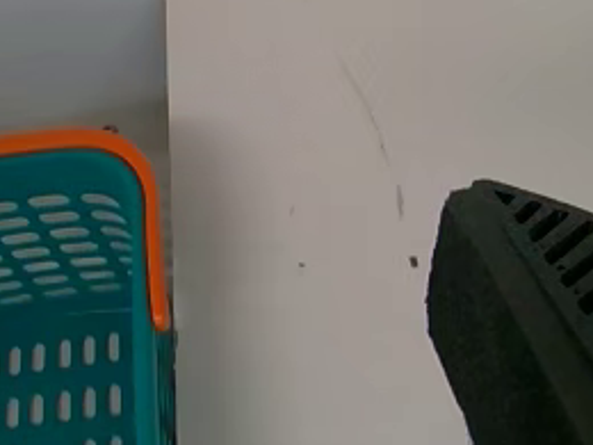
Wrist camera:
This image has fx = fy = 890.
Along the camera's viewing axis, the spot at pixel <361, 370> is 45.5 centimeters out.
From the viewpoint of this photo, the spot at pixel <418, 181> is 49.4 centimeters away.
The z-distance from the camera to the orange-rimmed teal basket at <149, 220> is 43.3 centimeters.
